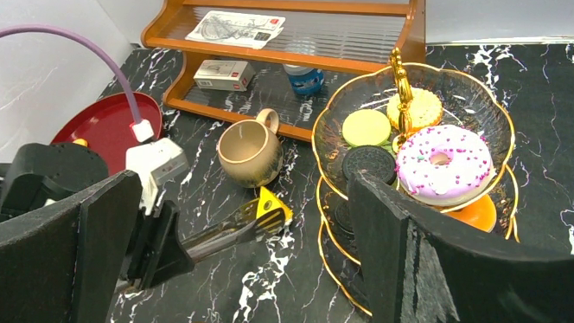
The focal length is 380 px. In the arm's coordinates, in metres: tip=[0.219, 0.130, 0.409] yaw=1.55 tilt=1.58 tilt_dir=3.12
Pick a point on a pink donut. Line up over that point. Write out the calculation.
Pink donut: pixel (444, 157)
Spot straight below the gripper: below the picture
Error right in the picture ≈ 0.109 m
Error up in the picture ≈ 0.092 m
Picture right, in the arm's axes = (cos(yaw), sin(yaw)) = (cos(1.55), sin(1.55)) = (0.021, 1.000)
Picture up, in the arm's axes = (-sin(yaw), cos(yaw)) = (-1.000, 0.021)
Move = error right · picture right + error up · picture up = 0.109 · (0.021, 1.000) + 0.092 · (-1.000, 0.021) = (-0.090, 0.111) m
Target = tip + move = (0.219, 0.130) + (-0.090, 0.111) = (0.129, 0.241) m
Length of the move = √((-0.090)² + 0.111²) = 0.143 m
Already lined up (within 0.02 m)? 0.143 ≥ 0.02, so no
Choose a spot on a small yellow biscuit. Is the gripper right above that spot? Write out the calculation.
Small yellow biscuit: pixel (426, 108)
Spot straight below the gripper: below the picture
Error right in the picture ≈ 0.113 m
Error up in the picture ≈ 0.152 m
Picture right, in the arm's axes = (cos(yaw), sin(yaw)) = (cos(1.55), sin(1.55)) = (0.021, 1.000)
Picture up, in the arm's axes = (-sin(yaw), cos(yaw)) = (-1.000, 0.021)
Move = error right · picture right + error up · picture up = 0.113 · (0.021, 1.000) + 0.152 · (-1.000, 0.021) = (-0.150, 0.116) m
Target = tip + move = (0.219, 0.130) + (-0.150, 0.116) = (0.069, 0.246) m
Length of the move = √((-0.150)² + 0.116²) = 0.190 m
Lined up (within 0.02 m)? 0.190 ≥ 0.02, so no
